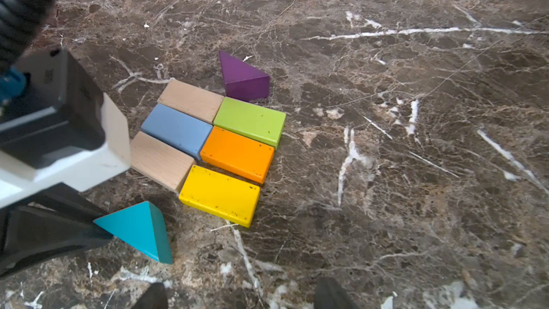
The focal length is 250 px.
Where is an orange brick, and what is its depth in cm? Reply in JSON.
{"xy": [233, 152], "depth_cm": 21.1}
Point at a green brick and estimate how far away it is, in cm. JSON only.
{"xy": [257, 122], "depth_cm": 22.2}
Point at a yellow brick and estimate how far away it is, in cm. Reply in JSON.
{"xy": [218, 194], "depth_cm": 19.6}
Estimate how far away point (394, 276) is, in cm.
17.7
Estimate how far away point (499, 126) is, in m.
0.223
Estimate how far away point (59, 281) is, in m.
0.188
